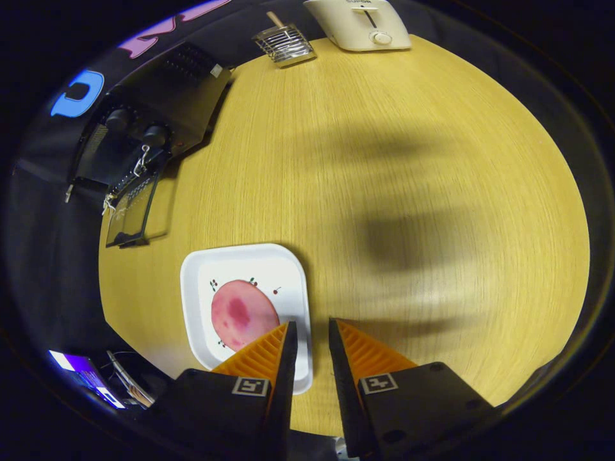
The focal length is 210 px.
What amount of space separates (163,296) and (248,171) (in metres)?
0.257

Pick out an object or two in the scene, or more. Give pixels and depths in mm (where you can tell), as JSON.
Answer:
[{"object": "wooden handle", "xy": [275, 19]}, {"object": "round light-wood tabletop", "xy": [422, 192], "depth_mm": 159}, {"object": "cream-coloured slot toaster", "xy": [359, 24]}]

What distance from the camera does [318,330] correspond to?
17.0 cm

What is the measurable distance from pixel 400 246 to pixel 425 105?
185 mm

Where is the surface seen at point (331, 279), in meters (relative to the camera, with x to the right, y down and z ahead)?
(0.021, 0.048, 0.175)

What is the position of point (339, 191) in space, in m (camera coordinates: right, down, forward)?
(0.029, -0.041, 0.186)

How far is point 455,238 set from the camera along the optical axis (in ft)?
0.469

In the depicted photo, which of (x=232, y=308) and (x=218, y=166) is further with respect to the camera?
(x=218, y=166)

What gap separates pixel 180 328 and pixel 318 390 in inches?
8.72

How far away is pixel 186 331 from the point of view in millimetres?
234

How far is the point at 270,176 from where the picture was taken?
0.217 metres

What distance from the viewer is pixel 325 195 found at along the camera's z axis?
0.624 ft

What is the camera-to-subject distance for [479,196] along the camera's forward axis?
0.454ft

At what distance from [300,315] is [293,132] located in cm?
22.1

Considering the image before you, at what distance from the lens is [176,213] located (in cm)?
26.7

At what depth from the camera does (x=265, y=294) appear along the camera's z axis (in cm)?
18.9
